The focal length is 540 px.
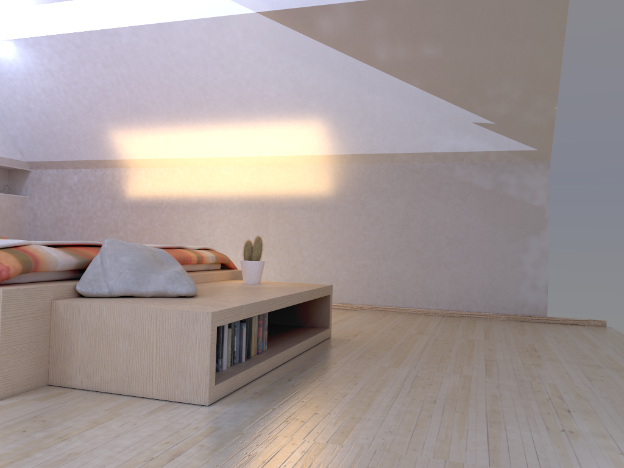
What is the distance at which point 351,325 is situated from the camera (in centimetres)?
366

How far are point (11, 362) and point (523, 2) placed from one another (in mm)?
3435

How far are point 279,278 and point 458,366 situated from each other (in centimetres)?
250

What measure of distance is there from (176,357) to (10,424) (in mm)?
499

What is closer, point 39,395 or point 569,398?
point 39,395

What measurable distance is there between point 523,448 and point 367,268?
3083 mm

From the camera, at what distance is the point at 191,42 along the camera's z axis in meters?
4.20

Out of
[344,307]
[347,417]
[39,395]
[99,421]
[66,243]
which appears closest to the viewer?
[99,421]

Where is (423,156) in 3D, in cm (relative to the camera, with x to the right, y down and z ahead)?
(90, -63, 438)

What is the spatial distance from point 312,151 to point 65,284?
114 inches

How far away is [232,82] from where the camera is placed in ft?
14.3

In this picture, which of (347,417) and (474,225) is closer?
(347,417)

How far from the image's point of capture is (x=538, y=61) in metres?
3.66

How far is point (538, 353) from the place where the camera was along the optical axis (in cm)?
285

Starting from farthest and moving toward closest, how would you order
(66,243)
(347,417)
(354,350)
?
(354,350) > (66,243) > (347,417)

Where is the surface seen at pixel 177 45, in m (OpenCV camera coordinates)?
(-1.06, -1.48, 4.24)

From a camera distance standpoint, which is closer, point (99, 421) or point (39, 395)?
point (99, 421)

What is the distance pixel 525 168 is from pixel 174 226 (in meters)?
3.12

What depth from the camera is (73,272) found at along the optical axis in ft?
7.30

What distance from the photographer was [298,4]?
380 centimetres

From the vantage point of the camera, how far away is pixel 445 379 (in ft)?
7.25

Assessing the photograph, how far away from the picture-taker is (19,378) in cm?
182

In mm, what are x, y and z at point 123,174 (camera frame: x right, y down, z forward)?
(-1846, -582, 5290)
